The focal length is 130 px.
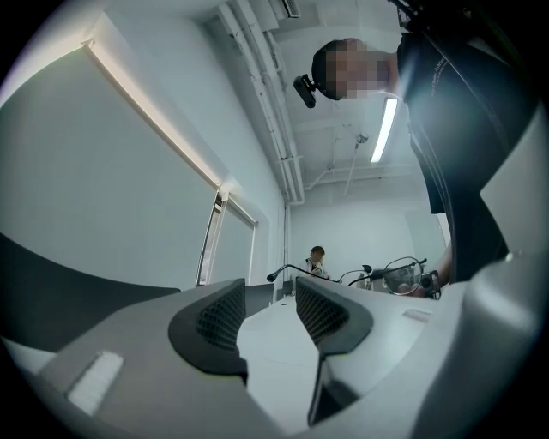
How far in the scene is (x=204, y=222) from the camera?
796 mm

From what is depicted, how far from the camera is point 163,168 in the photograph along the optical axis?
0.513m

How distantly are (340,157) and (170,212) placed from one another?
2.769m

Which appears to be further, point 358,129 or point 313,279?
point 358,129

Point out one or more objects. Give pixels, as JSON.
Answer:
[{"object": "glasses", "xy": [402, 273]}]

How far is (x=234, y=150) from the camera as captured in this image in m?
0.987

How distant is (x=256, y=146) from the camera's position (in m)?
1.532

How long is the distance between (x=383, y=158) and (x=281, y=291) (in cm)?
324.3

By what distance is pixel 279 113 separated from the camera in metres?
1.353

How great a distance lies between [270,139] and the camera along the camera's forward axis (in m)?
1.692

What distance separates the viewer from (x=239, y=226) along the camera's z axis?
4.279 ft

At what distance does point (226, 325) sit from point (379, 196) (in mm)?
3394

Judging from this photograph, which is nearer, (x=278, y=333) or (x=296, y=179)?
(x=278, y=333)

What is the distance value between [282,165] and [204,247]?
1694 millimetres

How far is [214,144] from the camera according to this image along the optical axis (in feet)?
2.390

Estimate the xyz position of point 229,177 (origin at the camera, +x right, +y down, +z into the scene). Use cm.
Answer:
(-33.6, -31.1, 93.2)

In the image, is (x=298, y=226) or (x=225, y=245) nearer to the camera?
(x=225, y=245)

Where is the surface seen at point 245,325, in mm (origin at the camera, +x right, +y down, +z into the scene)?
(-181, 702, 689)
